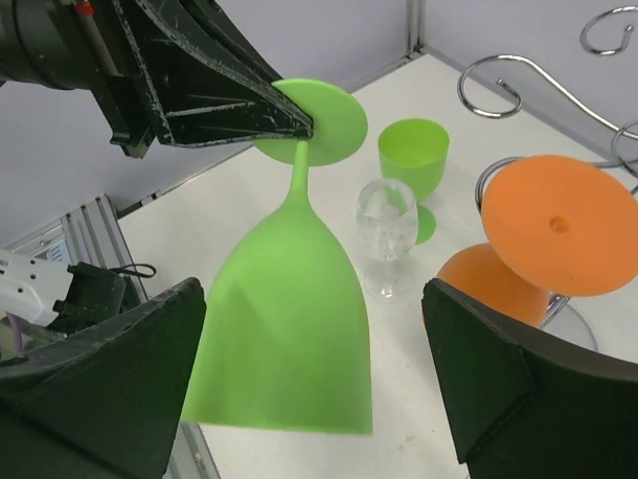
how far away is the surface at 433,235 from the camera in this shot ~59.6 cm
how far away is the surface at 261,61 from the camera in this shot ~21.5 cm
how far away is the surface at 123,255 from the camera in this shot ~66.3 cm
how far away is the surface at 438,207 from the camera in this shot ~62.3 cm
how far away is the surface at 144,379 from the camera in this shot ~9.8 cm
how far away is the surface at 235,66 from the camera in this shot ~20.0 cm
